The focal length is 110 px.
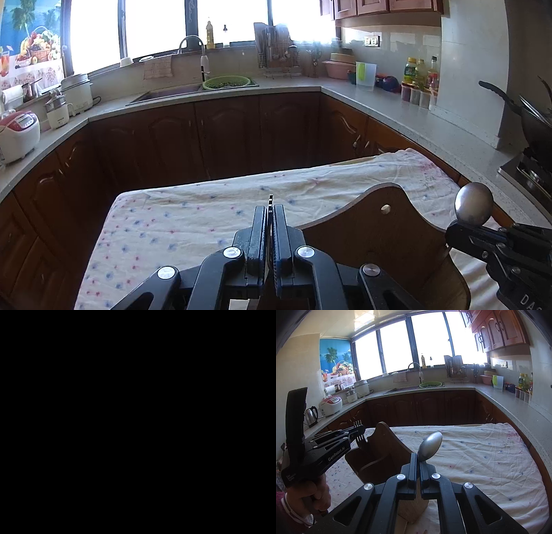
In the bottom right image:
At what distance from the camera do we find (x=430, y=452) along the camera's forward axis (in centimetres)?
10.3

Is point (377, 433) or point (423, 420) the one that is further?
point (423, 420)

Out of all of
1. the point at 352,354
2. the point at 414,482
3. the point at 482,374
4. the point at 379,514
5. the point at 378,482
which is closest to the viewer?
the point at 379,514

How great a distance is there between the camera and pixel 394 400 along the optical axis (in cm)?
128.2

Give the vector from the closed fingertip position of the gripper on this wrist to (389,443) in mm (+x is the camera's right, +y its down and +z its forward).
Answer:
(-41, -15, 23)

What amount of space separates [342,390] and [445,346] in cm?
190.2

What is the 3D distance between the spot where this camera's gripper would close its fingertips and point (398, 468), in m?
0.051

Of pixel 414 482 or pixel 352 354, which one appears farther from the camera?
pixel 352 354

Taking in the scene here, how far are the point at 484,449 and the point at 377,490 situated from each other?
0.347 meters

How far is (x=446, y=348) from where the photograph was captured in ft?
4.487

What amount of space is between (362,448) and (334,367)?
211.3cm

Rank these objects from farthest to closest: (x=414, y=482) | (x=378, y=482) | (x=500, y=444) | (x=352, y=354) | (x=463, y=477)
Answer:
(x=352, y=354) → (x=500, y=444) → (x=463, y=477) → (x=378, y=482) → (x=414, y=482)

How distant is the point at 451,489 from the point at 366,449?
187 millimetres

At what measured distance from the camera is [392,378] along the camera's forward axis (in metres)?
1.688

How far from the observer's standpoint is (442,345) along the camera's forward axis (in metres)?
1.354

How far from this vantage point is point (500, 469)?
212mm

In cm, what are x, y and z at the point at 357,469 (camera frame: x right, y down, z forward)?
(-11.5, 8.0, 17.5)

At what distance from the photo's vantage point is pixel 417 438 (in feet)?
1.384

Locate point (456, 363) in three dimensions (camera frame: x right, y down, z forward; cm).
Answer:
(54.6, -88.5, 117.1)

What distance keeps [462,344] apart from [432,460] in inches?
76.15

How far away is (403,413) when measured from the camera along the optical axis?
1.353 meters

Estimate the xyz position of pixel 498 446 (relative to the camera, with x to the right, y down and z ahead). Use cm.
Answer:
(28.8, 6.3, 29.0)

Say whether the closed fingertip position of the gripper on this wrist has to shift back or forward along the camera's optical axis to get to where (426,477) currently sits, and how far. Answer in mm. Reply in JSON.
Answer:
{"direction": "back", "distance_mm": 50}

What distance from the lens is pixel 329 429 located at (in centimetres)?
81.2

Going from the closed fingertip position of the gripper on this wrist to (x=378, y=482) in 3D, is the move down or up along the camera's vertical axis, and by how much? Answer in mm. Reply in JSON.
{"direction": "down", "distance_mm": 51}

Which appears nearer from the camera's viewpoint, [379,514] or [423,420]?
[379,514]

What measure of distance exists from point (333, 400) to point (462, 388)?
1.464m
